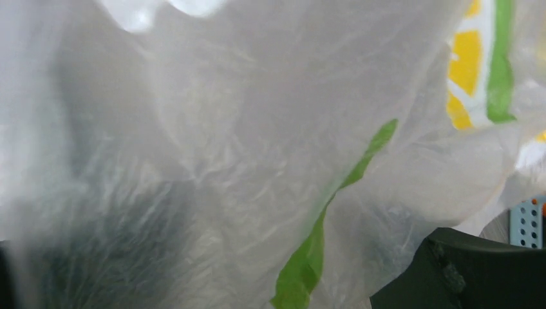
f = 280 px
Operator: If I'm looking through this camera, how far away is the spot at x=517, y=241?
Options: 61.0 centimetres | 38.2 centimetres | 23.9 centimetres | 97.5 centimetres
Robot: 38.2 centimetres
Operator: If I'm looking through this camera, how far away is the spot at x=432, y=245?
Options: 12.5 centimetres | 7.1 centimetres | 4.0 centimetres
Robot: 7.1 centimetres
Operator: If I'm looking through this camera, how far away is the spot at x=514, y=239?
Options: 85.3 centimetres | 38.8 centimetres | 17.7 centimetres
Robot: 38.8 centimetres
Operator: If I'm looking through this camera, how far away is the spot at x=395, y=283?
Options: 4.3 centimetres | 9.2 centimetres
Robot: 9.2 centimetres
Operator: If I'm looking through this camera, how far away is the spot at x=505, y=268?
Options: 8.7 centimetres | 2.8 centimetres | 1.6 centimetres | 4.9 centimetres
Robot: 4.9 centimetres
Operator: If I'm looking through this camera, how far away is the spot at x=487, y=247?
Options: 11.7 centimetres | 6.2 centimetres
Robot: 6.2 centimetres
